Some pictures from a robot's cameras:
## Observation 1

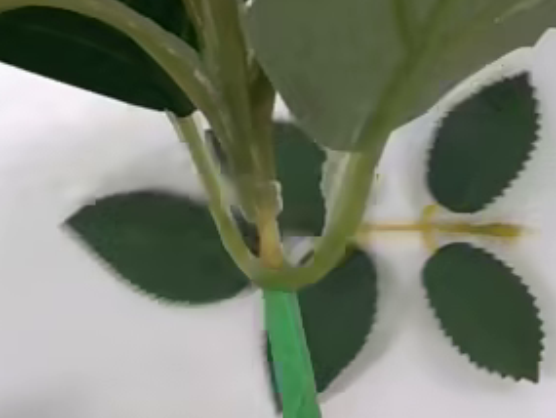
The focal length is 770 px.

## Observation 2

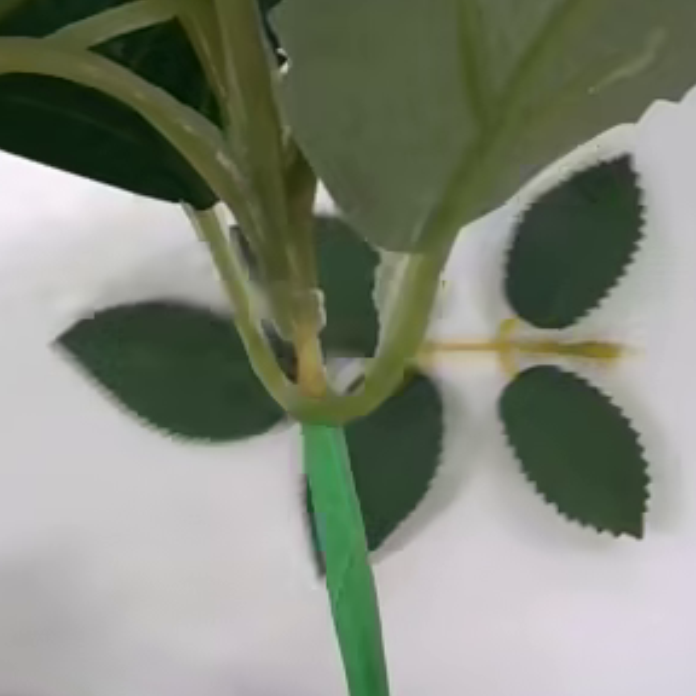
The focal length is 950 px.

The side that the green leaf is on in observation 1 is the right.
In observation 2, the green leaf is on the right.
